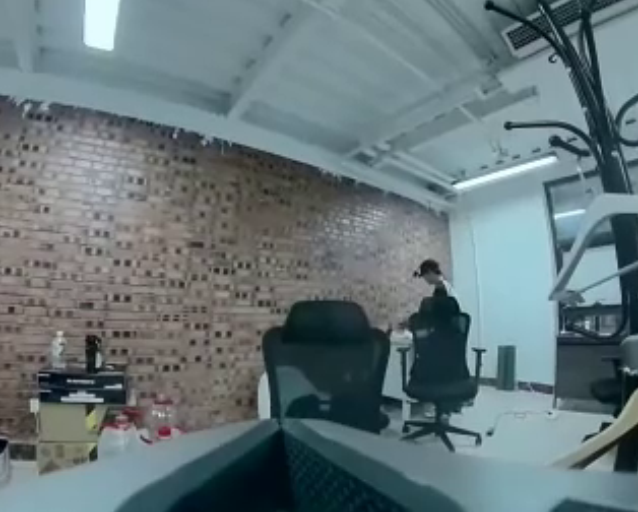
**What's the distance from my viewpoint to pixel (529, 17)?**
1901 mm

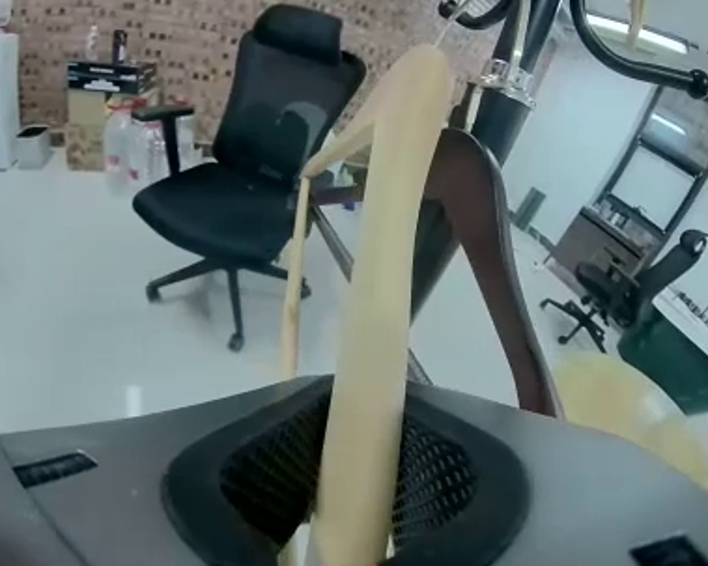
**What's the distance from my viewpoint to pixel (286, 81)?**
1127 mm

